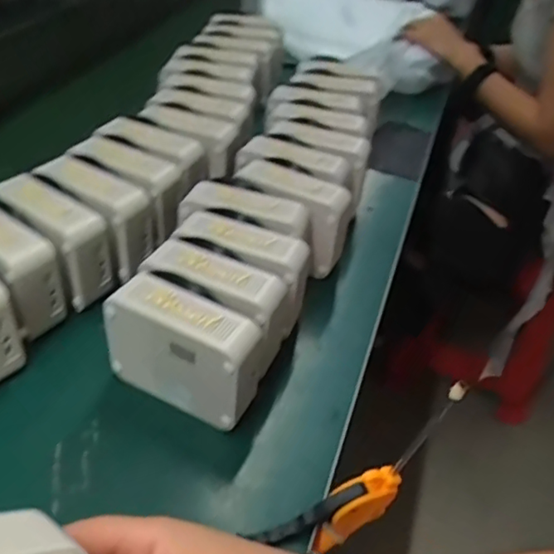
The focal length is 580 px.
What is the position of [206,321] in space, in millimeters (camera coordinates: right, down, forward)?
(-55, 34, 450)

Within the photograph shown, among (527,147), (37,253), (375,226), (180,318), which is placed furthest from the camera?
(527,147)

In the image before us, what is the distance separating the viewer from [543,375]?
1.288 meters

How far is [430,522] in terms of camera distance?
1528mm

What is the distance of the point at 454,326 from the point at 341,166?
2.269ft

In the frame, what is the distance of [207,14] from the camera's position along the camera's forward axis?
37.58 inches

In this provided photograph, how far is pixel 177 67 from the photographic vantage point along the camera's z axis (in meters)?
0.808

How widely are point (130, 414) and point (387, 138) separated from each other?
2.014 ft

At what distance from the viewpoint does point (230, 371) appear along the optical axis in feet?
1.431

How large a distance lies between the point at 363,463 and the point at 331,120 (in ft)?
3.358

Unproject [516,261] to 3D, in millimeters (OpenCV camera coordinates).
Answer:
(458, -29, 1112)

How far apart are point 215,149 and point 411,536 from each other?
4.179 ft

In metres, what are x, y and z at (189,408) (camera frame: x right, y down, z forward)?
(-0.074, 0.112, 0.493)

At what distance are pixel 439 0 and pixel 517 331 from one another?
2.639 feet

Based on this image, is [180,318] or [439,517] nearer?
[180,318]

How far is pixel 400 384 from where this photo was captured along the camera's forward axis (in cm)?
137.2

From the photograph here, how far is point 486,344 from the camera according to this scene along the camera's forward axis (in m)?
1.252

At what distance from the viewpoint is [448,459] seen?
146.7 centimetres

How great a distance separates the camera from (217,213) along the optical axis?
565mm

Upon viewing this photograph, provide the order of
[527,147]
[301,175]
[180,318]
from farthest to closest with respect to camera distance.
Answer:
[527,147] → [301,175] → [180,318]

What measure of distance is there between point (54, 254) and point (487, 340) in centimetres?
98.4

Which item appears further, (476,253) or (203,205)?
(476,253)

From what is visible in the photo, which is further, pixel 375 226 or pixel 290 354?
pixel 375 226
